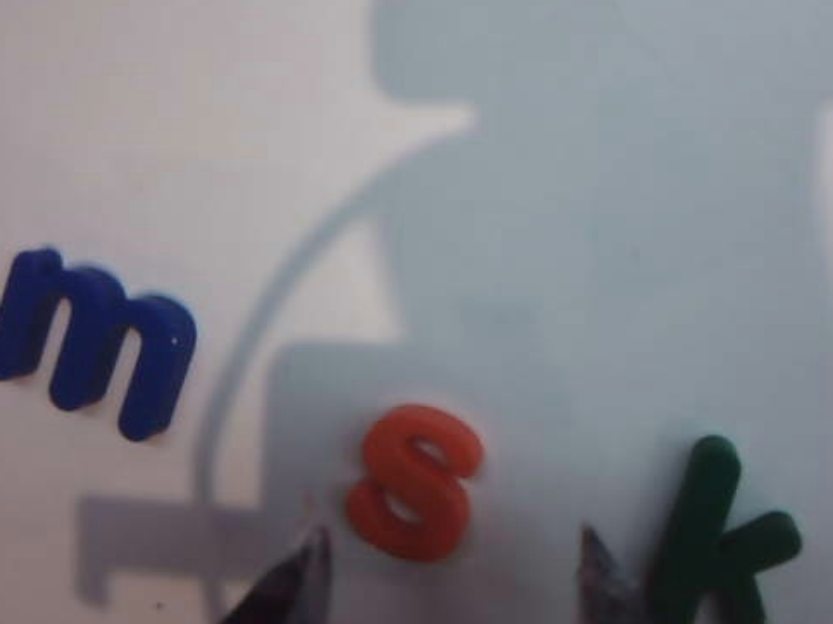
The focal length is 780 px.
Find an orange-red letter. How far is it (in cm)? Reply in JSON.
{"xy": [406, 473], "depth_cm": 12.4}
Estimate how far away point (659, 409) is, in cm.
12.2
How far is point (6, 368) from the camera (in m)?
0.131
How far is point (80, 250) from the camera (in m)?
0.133
